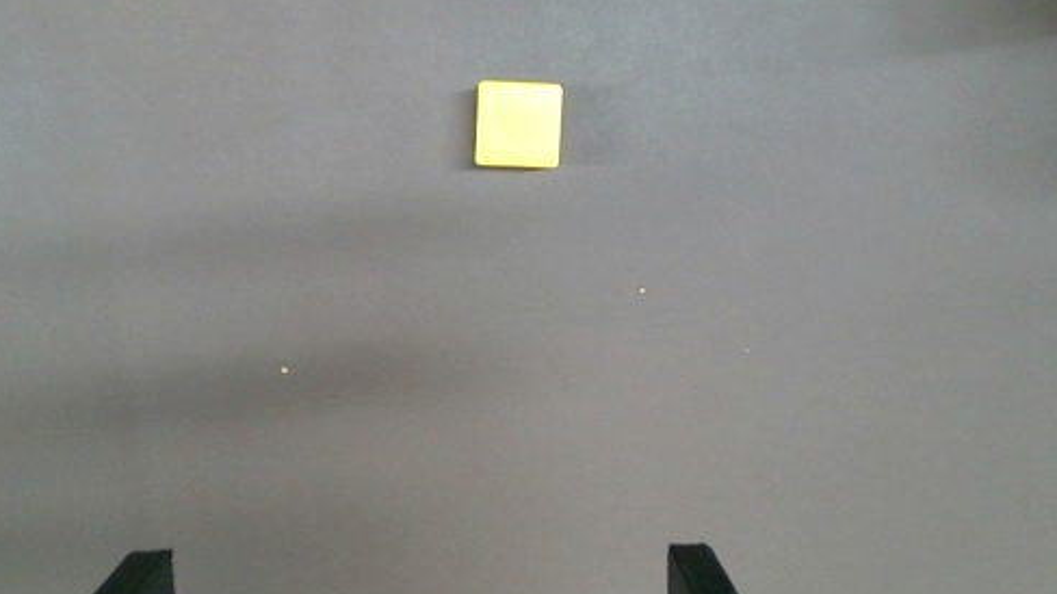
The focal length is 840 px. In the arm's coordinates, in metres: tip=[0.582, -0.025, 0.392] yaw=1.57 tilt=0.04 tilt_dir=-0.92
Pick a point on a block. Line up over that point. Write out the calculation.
Block: at (518, 126)
Spot straight below the gripper: (476, 262)
Error right in the image: about 0.027 m
Error up in the image: about 0.087 m
Image right, in the arm's axes = (cos(yaw), sin(yaw)) = (cos(1.57), sin(1.57)) = (0.001, 1.000)
Image up, in the arm's axes = (-sin(yaw), cos(yaw)) = (-1.000, 0.001)
Move = error right * image right + error up * image up = 0.027 * (0.001, 1.000) + 0.087 * (-1.000, 0.001) = (-0.087, 0.027) m
Target = tip + move = (0.582, -0.025) + (-0.087, 0.027) = (0.495, 0.002) m
Length of the move = sqrt((-0.087)^2 + 0.027^2) = 0.091 m
Lined up before moving (within 0.02 m)? 0.091 >= 0.02, so no
